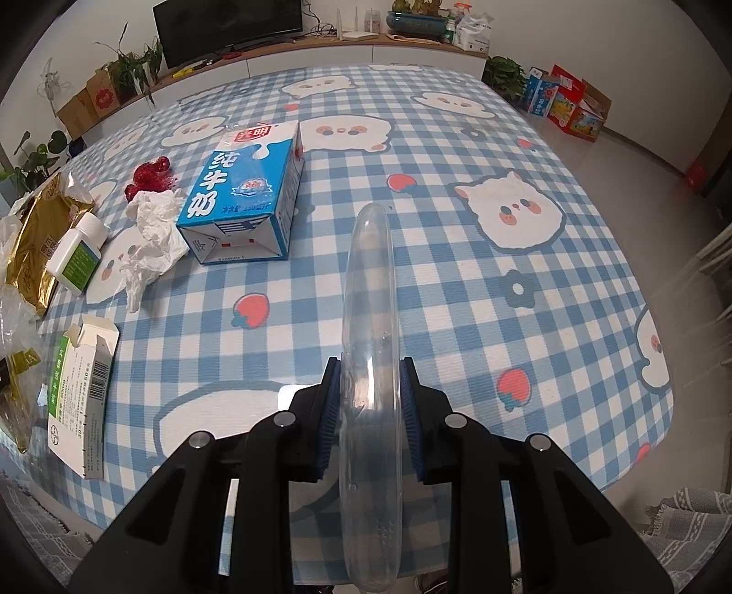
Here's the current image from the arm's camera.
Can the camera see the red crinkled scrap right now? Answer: yes
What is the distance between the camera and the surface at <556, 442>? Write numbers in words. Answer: twelve centimetres
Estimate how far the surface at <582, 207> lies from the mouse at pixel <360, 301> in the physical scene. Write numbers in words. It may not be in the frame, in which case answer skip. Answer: skip
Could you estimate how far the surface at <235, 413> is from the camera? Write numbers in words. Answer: thirteen centimetres
